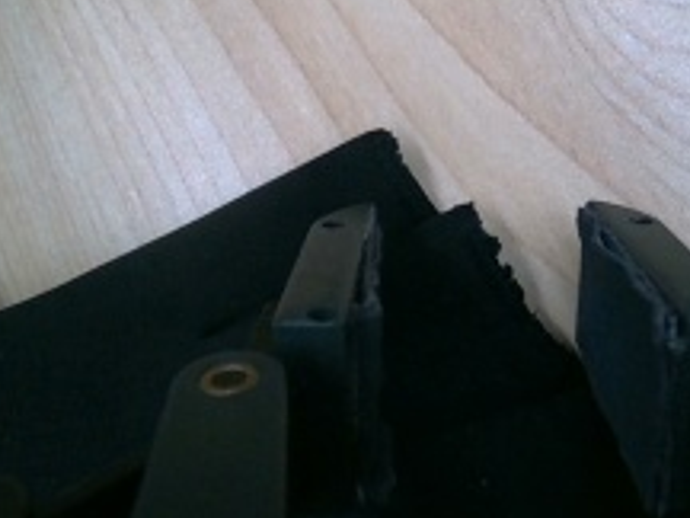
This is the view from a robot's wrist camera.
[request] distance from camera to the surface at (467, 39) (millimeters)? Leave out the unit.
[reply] 118
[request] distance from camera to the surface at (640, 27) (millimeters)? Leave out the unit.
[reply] 110
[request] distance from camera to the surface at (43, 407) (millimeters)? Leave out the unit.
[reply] 104
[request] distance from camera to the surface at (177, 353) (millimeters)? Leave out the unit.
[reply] 102
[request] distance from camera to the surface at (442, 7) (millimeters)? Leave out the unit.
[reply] 120
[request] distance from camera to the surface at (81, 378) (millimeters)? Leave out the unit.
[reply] 104
